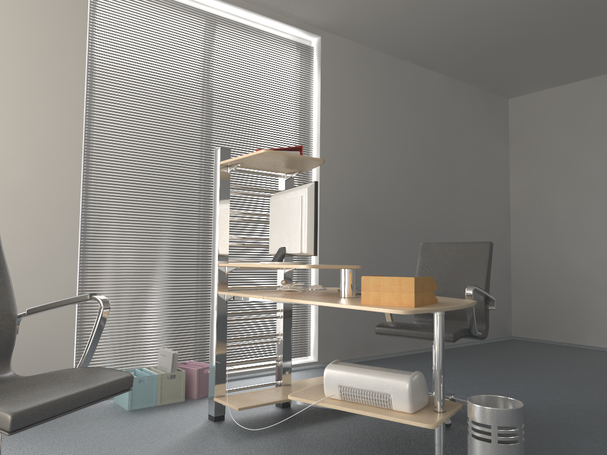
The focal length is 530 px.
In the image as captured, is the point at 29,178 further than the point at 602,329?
No

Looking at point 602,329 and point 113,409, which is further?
point 602,329

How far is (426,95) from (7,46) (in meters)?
3.96

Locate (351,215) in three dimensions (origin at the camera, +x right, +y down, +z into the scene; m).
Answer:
(0.45, -0.11, 4.86)

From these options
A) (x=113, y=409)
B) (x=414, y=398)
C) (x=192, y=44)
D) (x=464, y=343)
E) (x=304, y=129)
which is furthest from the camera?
(x=464, y=343)

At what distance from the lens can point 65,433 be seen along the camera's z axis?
8.96 ft

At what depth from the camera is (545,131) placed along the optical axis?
625 centimetres

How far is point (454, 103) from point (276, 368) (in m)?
3.96

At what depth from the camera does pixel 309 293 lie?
9.38 feet

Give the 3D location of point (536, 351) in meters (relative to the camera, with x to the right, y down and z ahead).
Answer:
(2.44, 1.30, 5.52)

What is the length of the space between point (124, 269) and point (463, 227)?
150 inches

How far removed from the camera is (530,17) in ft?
14.6

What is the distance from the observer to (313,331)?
460 cm

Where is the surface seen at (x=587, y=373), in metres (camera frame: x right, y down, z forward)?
(2.37, 1.22, 4.40)

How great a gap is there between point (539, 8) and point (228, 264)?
133 inches

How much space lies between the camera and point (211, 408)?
9.75 ft

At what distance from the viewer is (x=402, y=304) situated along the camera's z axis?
6.75ft

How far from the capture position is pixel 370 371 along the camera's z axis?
229cm

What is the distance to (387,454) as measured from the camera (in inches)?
97.6

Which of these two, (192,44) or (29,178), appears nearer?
(29,178)

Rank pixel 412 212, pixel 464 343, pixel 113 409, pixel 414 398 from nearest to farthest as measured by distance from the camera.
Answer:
pixel 414 398, pixel 113 409, pixel 412 212, pixel 464 343

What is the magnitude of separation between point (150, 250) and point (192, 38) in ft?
5.39

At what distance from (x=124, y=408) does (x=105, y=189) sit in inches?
56.1
